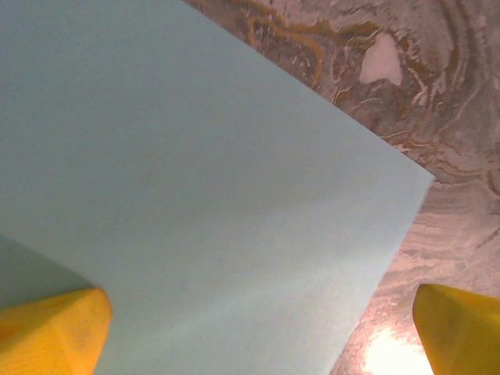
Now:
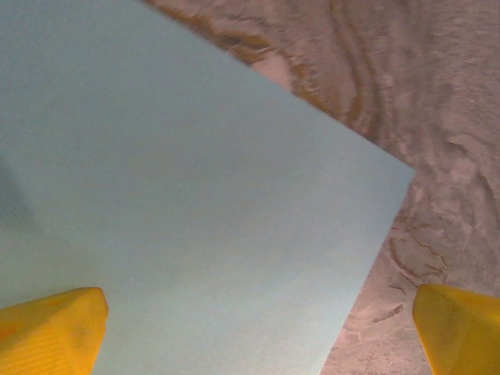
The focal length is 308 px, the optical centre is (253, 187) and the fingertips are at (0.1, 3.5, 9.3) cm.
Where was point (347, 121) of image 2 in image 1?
[446, 76]
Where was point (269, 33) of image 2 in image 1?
[377, 15]
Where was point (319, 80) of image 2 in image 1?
[421, 45]
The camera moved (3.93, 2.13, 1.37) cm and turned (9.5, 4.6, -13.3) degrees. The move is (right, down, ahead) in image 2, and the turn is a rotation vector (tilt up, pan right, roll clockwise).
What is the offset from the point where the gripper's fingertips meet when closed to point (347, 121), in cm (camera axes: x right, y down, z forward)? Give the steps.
In image 1: (446, 76)
Lens distortion: small
Corrected for the turn = (446, 76) rotated by (-9.5, -4.6, 13.3) degrees = (421, 174)
Parallax in x = 421 - 347 = 74 px
Pixels from centre = 421 - 253 = 168 px
Depth = (focal length · move right - pixels from centre · move ahead) / parallax = (308 · 3.93 - 168 · 1.37) / 74 = (1210.44 - 230.16) / 74 = 980.28 / 74 = 13.2 cm
Right of the camera = (x - centre x) · depth / focal length = (347 - 253) · 13.2 / 308 = 4.0 cm
Down from the camera = (y - centre y) · depth / focal length = (121 - 187) · 13.2 / 308 = -2.8 cm
From the fingertips = (right, down, depth) - fingertips = (4.0, -2.8, 13.2) - (0.1, 3.5, 9.3) = (3.9, -6.3, 3.9) cm
If I closed now, would that point be between the fingertips? no
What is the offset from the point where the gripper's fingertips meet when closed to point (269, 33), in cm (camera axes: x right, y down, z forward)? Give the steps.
In image 1: (377, 15)
Lens distortion: small
Corrected for the turn = (377, 15) rotated by (-9.5, -4.6, 13.3) degrees = (369, 107)
Parallax in x = 369 - 269 = 100 px
Pixels from centre = 369 - 253 = 116 px
Depth = (focal length · move right - pixels from centre · move ahead) / parallax = (308 · 3.93 - 116 · 1.37) / 100 = (1210.44 - 158.92) / 100 = 1051.52 / 100 = 10.5 cm
Right of the camera = (x - centre x) · depth / focal length = (269 - 253) · 10.5 / 308 = 0.5 cm
Down from the camera = (y - centre y) · depth / focal length = (33 - 187) · 10.5 / 308 = -5.2 cm
From the fingertips = (right, down, depth) - fingertips = (0.5, -5.2, 10.5) - (0.1, 3.5, 9.3) = (0.4, -8.7, 1.2) cm
If I closed now, would that point be between the fingertips? no
